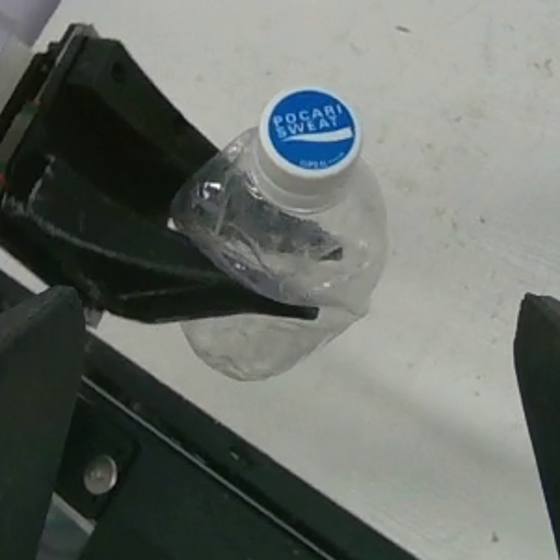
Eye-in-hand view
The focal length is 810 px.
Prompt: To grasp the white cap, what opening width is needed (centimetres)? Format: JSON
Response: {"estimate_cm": 2.7}

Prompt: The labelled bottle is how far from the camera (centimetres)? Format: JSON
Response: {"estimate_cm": 24.2}

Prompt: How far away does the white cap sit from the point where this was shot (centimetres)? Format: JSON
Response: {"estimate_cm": 22.0}

